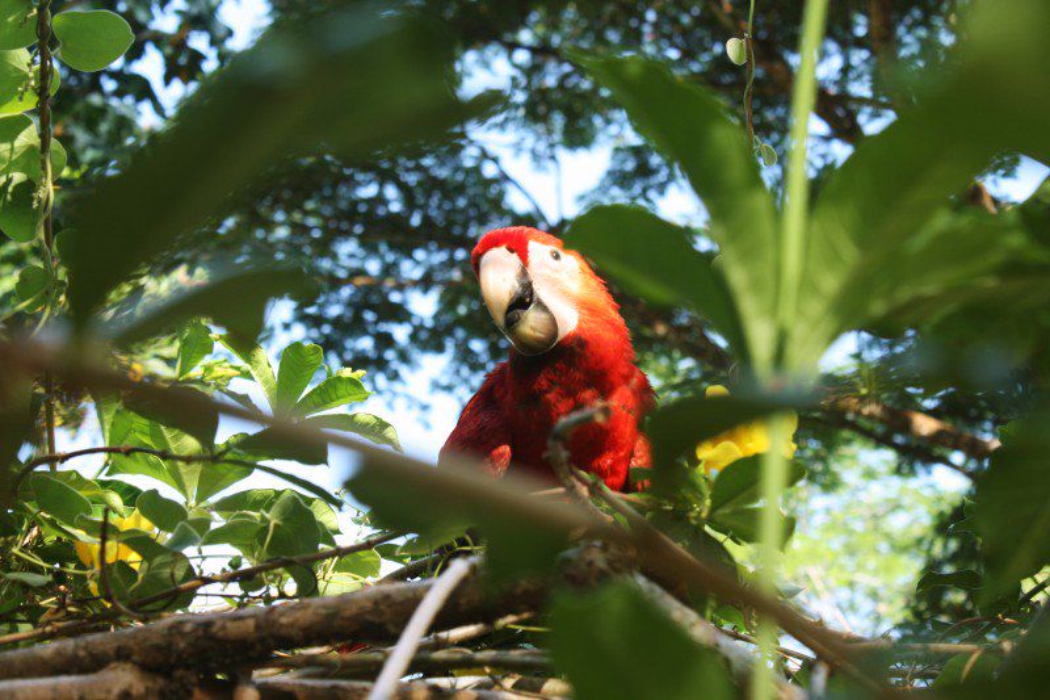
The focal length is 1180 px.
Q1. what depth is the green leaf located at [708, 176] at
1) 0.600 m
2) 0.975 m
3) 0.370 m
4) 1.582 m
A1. 3

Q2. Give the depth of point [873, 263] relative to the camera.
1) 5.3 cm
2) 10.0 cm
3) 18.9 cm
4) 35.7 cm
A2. 4

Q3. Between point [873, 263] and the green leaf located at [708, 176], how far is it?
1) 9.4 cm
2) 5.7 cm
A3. 2

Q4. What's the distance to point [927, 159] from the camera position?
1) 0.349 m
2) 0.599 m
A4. 1

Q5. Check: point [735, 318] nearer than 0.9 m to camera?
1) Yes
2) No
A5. 1

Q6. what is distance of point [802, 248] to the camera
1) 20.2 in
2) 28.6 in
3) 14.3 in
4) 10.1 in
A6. 3

